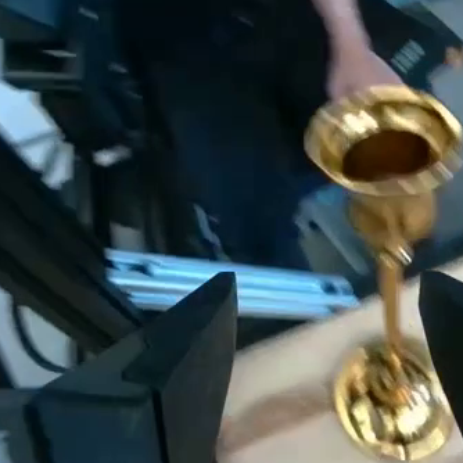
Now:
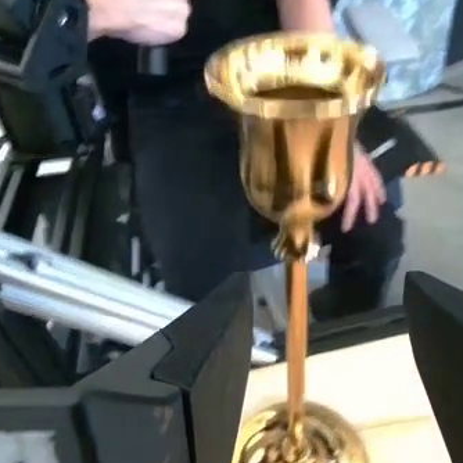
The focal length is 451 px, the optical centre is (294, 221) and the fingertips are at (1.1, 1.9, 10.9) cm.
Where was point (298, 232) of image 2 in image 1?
[393, 247]
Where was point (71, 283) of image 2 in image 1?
[182, 278]
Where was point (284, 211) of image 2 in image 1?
[380, 235]
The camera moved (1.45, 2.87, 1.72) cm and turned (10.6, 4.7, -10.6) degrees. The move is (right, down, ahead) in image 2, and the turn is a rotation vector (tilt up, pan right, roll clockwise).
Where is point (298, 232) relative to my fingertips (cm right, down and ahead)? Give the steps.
In image 1: (393, 247)
Lens distortion: small
With the camera's turn undone = (393, 247) rotated by (-10.6, -4.7, 10.6) degrees = (343, 346)
Shift in y = 346 - 232 = 114 px
Pixels from centre = 346 - 221 = 125 px
Depth = (focal length * move down - pixels from centre * move ahead) / shift = (451 * 2.87 - 125 * 1.72) / 114 = (1294.37 - 215) / 114 = 1079.37 / 114 = 9.5 cm
Right of the camera = (x - centre x) * depth / focal length = (298 - 294) * 9.5 / 451 = 0.1 cm
Down from the camera = (y - centre y) * depth / focal length = (232 - 221) * 9.5 / 451 = 0.2 cm
From the fingertips = (right, down, depth) - fingertips = (0.1, 0.2, 9.5) - (1.1, 1.9, 10.9) = (-1.0, -1.7, -1.4) cm
Is that point where the fingertips would close? no
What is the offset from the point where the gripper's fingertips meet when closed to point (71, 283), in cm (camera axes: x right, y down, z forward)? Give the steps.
In image 1: (182, 278)
Lens distortion: small
With the camera's turn undone = (182, 278) rotated by (-10.6, -4.7, 10.6) degrees = (120, 341)
Shift in y = 341 - 283 = 58 px
Pixels from centre = 341 - 221 = 120 px
Depth = (focal length * move down - pixels from centre * move ahead) / shift = (451 * 2.87 - 120 * 1.72) / 58 = (1294.37 - 206.4) / 58 = 1087.97 / 58 = 18.8 cm
Right of the camera = (x - centre x) * depth / focal length = (71 - 294) * 18.8 / 451 = -9.3 cm
Down from the camera = (y - centre y) * depth / focal length = (283 - 221) * 18.8 / 451 = 2.6 cm
From the fingertips = (right, down, depth) - fingertips = (-9.3, 2.6, 18.8) - (1.1, 1.9, 10.9) = (-10.4, 0.7, 7.9) cm
Is that point where the fingertips would close? no
